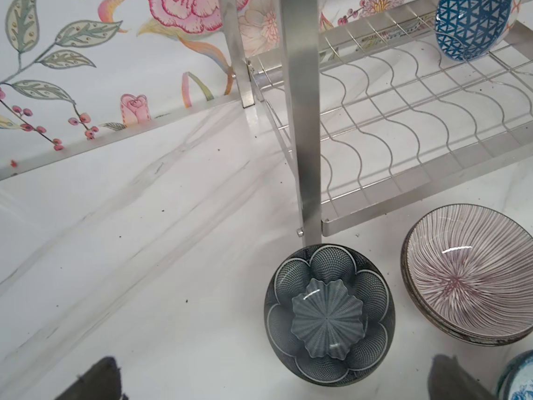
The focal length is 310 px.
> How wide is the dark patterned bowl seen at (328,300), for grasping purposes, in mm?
114
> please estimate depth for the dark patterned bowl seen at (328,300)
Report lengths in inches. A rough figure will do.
13
